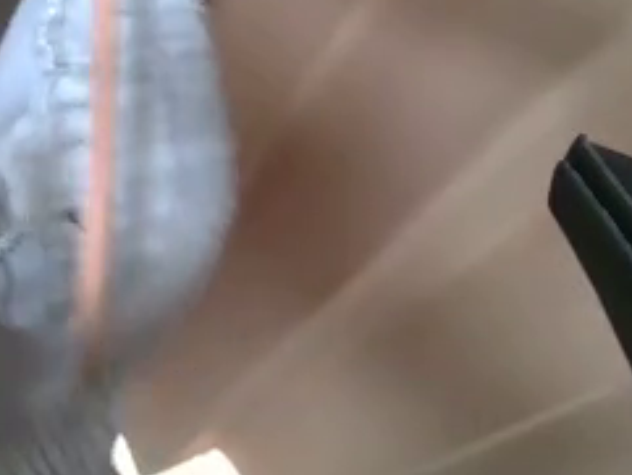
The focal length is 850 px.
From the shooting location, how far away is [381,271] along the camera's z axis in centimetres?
64.5

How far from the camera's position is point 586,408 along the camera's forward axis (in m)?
0.742

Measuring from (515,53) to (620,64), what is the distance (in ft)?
0.171

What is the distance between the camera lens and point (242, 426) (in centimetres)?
89.6

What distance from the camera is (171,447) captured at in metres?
0.977

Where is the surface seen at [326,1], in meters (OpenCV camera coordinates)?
(0.005, -0.127, 0.462)

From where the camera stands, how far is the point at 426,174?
21.92 inches

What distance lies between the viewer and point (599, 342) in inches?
26.29

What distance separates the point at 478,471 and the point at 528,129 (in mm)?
459

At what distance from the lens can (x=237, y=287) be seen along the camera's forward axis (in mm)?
698

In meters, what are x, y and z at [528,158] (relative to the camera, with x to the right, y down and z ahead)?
(0.124, -0.047, 0.533)

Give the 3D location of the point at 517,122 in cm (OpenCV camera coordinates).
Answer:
(11.3, -6.7, 51.1)

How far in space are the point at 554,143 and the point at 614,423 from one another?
334 millimetres

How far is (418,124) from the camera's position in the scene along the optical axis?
0.524m

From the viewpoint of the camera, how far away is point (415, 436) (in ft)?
2.758

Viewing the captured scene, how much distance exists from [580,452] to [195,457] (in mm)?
415
